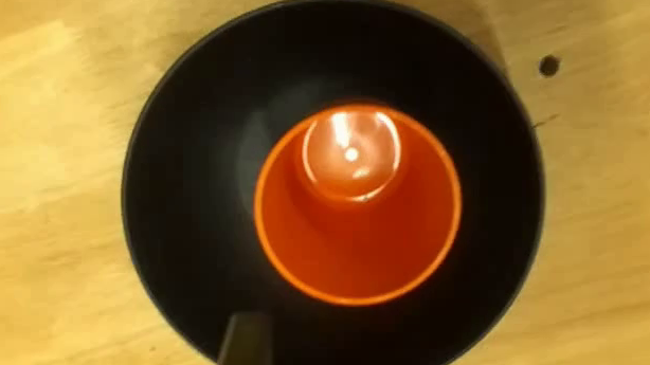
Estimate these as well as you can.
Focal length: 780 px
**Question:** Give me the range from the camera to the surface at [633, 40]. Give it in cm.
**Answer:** 37.0 cm.

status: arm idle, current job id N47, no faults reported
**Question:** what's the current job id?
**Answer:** the current job id is N47.

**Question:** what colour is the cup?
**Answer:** bright orange

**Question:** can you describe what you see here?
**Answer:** the view looks down at a round, dark dish with a brightly coloured cup in it. light is reflecting off the bottom of the cup, and there's wood all around the dish. a blurry dark shape pokes in at the bottom edge.

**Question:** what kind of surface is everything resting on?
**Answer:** it's all on a light wooden surface with visible grain.

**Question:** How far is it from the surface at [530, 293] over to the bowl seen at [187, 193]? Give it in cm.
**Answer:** 18.9 cm.

